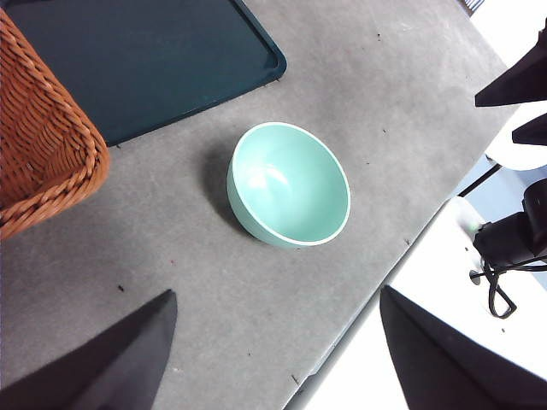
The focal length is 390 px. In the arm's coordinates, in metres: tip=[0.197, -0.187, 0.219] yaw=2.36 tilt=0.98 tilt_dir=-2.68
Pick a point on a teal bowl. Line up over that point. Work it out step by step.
Teal bowl: pixel (290, 183)
Going straight down, the gripper lands at: (161, 380)
Error right in the picture ~ 0.100 m
Error up in the picture ~ 0.189 m
Picture right, in the arm's axes = (cos(yaw), sin(yaw)) = (cos(2.36), sin(2.36)) = (-0.710, 0.704)
Picture up, in the arm's axes = (-sin(yaw), cos(yaw)) = (-0.704, -0.710)
Move = error right * picture right + error up * picture up = 0.100 * (-0.710, 0.704) + 0.189 * (-0.704, -0.710) = (-0.204, -0.064) m
Goal = tip + move = (0.197, -0.187) + (-0.204, -0.064) = (-0.007, -0.251) m
Length of the move = sqrt((-0.204)**2 + (-0.064)**2) = 0.214 m
Already lined up (within 0.02 m)? 0.214 >= 0.02, so no
